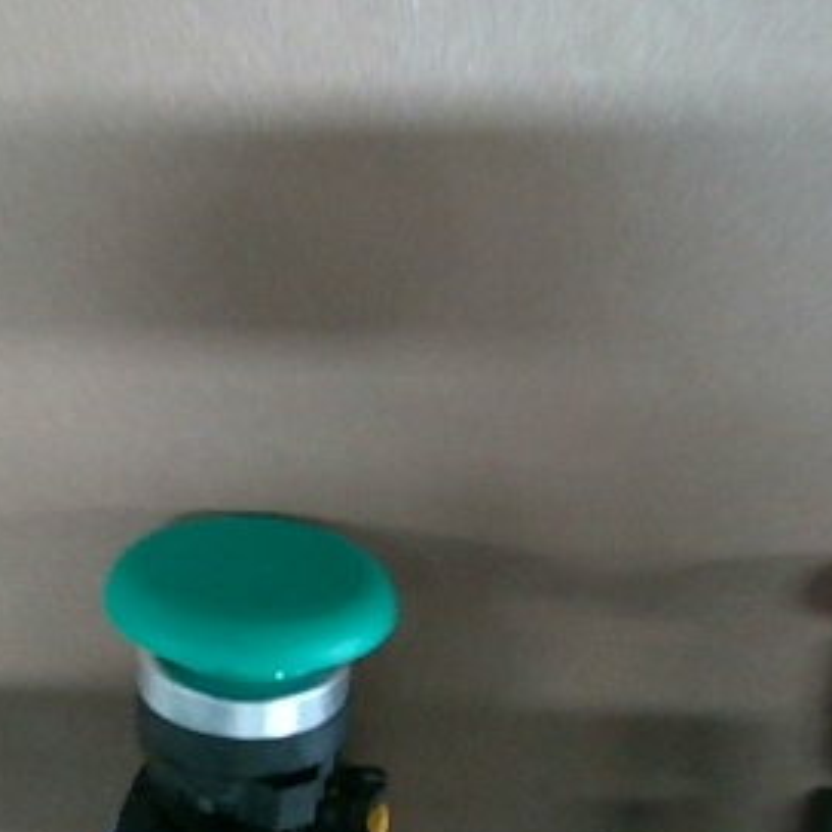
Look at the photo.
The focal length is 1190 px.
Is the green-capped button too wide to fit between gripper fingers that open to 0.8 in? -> Yes.
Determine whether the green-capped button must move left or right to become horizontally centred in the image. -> Right.
